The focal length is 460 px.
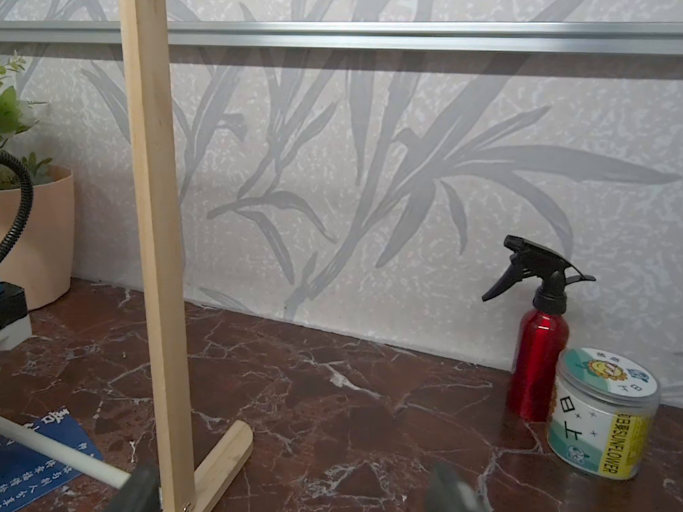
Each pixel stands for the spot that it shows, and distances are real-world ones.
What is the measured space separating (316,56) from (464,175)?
0.812 feet

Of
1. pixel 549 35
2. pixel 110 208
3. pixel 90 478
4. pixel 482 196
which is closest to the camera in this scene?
pixel 90 478

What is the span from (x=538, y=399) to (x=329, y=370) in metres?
0.236

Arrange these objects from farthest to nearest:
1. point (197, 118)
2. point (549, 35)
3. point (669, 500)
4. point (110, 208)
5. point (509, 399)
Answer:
1. point (110, 208)
2. point (197, 118)
3. point (509, 399)
4. point (549, 35)
5. point (669, 500)

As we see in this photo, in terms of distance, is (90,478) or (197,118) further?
(197,118)

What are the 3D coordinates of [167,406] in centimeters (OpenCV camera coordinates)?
(-12.6, 10.0, 32.3)

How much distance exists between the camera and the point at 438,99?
0.595 m

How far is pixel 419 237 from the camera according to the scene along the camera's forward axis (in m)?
0.656

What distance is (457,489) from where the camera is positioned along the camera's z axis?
0.089 m

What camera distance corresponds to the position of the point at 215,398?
52.7cm

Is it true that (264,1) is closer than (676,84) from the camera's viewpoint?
No

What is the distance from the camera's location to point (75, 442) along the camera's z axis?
0.444 meters

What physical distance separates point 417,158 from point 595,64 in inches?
8.63

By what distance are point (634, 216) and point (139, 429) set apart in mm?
608

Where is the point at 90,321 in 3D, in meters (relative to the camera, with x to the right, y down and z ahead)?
(-0.373, 0.089, 0.646)

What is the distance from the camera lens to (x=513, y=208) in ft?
2.026

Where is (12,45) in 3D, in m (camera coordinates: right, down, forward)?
(-0.559, -0.334, 0.698)

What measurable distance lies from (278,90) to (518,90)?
311 millimetres

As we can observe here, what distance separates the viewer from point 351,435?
0.497m

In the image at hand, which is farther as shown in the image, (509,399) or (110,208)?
(110,208)

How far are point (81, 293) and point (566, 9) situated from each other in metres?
0.776

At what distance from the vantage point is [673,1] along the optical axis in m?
0.513

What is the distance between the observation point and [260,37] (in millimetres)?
583
